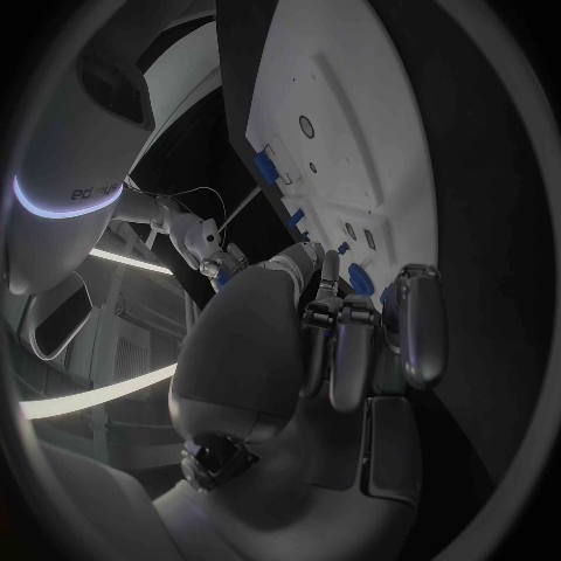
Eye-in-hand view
I want the one farther from the camera, the surface at (210, 150) or the surface at (163, 343). -> the surface at (163, 343)
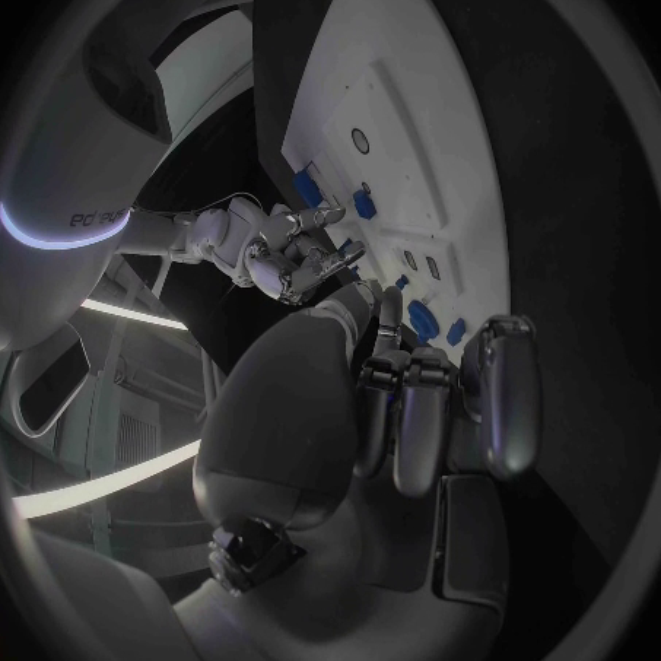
I want the one farther from the camera, the surface at (180, 181) or the surface at (337, 237). -> the surface at (180, 181)
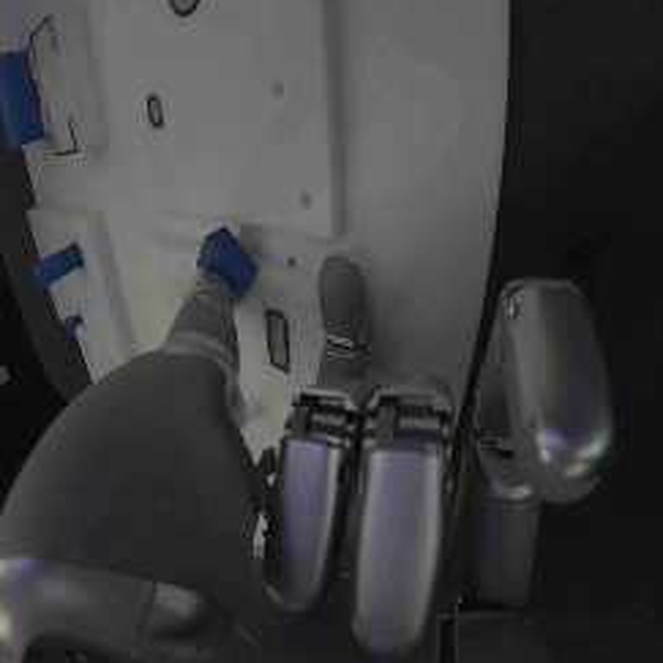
I want the one farther from the camera, the surface at (342, 306) or the surface at (402, 121). -> the surface at (342, 306)
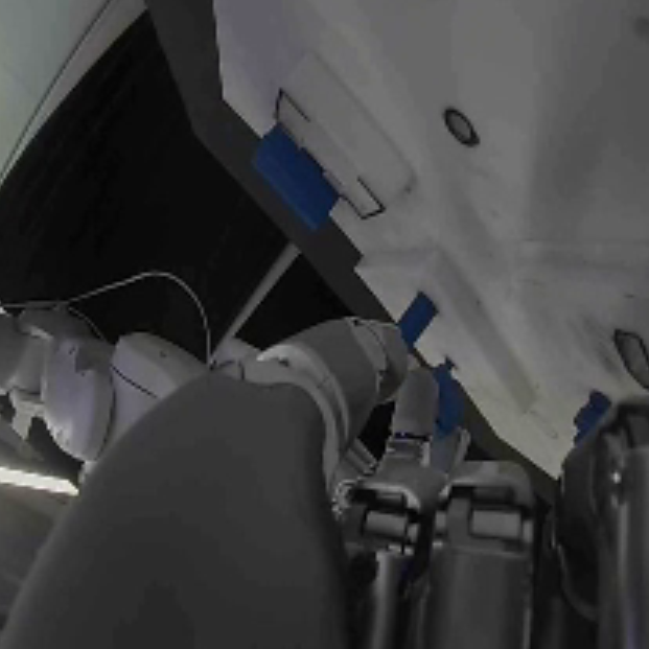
I want the one farther from the camera, the surface at (299, 130) or the surface at (136, 189). -> the surface at (136, 189)
